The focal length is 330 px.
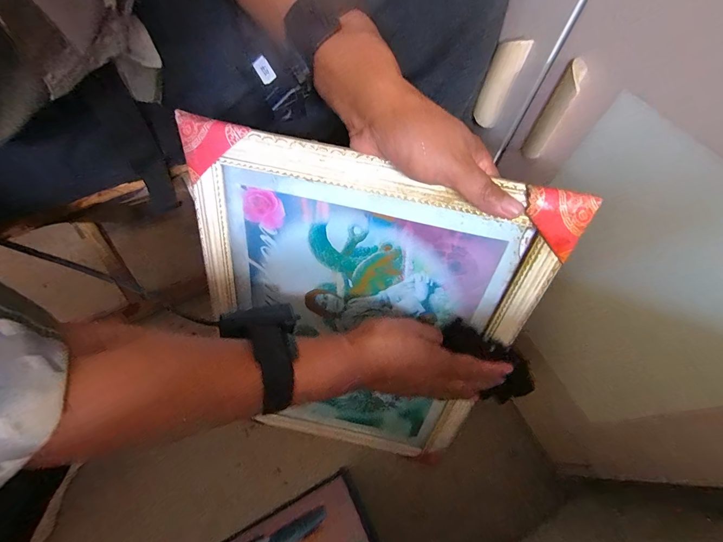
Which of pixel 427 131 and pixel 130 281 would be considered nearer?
pixel 427 131

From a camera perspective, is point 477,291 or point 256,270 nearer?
point 477,291

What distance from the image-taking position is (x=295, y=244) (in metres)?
0.354

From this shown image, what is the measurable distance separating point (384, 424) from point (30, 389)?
44.1 centimetres

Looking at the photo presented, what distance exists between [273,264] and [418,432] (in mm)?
347

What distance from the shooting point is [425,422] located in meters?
0.499

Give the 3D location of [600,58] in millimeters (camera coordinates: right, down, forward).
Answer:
(210, -186, 289)

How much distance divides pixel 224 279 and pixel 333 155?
0.645 ft

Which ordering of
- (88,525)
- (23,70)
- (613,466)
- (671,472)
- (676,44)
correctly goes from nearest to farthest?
(23,70) → (676,44) → (671,472) → (613,466) → (88,525)

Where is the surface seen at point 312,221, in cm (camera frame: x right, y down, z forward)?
(-5.0, -5.0, 33.3)

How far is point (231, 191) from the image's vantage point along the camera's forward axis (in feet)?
1.062

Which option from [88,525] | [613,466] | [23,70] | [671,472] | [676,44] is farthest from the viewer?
[88,525]

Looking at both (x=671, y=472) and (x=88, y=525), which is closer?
(x=671, y=472)

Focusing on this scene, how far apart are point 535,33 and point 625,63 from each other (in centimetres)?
8.3

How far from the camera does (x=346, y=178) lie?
0.286 meters

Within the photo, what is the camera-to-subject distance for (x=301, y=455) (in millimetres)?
556

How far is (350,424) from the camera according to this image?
533 mm

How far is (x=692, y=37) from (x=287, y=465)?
685mm

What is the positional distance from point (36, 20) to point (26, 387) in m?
0.197

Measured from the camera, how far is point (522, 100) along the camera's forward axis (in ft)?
1.134

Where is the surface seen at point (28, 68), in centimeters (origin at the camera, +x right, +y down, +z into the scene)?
(-18.7, -11.4, 18.5)

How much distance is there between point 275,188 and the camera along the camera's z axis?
31.4cm

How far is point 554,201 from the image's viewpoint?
0.877ft
